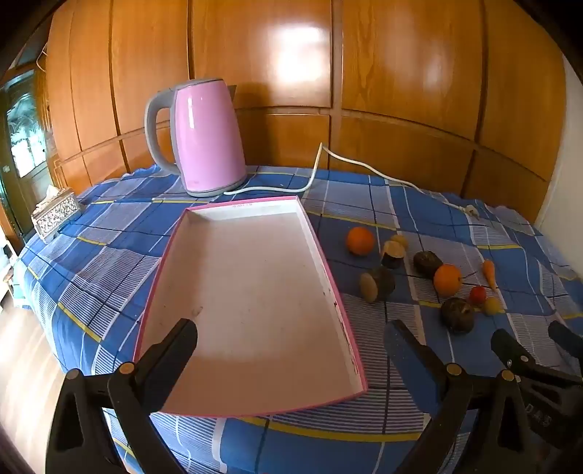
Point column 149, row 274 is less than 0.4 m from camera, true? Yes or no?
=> Yes
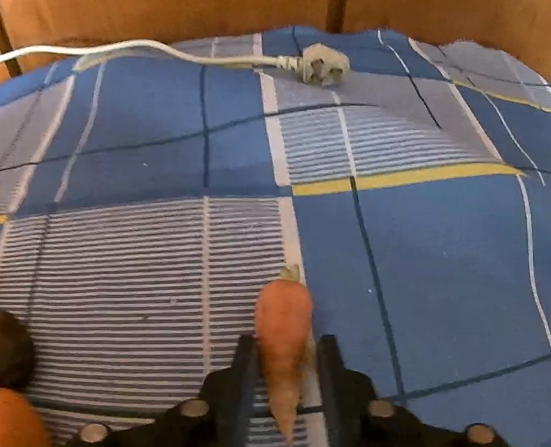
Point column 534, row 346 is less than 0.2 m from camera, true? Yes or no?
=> Yes
